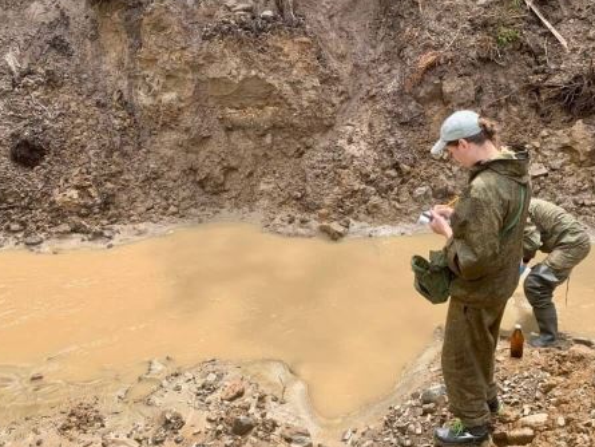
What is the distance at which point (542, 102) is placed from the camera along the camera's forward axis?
23.9 feet

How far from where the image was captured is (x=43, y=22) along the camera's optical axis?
817 cm

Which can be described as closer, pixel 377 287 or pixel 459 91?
pixel 377 287

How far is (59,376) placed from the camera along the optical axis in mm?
4549

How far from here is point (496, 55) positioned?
7477 millimetres

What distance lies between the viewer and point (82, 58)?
26.4ft

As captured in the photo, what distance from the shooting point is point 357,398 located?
161 inches

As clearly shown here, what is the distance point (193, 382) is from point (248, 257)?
2.23m

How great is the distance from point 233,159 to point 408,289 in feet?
10.7

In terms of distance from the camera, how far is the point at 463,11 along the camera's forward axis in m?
7.82

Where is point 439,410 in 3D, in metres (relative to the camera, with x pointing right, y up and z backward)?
(0.87, -1.14, -3.39)

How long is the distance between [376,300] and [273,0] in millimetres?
4559

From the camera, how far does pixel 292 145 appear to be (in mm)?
7652

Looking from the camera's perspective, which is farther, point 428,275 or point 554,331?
point 554,331

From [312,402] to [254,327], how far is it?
1130mm

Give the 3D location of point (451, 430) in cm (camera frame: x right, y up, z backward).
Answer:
(83, -111, -298)

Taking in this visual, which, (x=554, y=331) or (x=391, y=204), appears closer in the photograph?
(x=554, y=331)

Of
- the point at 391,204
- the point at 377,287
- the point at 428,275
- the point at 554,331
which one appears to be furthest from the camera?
the point at 391,204

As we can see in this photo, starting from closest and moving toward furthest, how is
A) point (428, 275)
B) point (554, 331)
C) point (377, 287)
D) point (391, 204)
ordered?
point (428, 275), point (554, 331), point (377, 287), point (391, 204)

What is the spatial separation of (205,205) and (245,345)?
3071 millimetres

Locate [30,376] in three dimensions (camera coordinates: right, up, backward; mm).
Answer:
(-2127, -1222, -4555)

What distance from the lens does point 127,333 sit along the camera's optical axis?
5071mm

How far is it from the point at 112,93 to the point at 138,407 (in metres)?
5.10
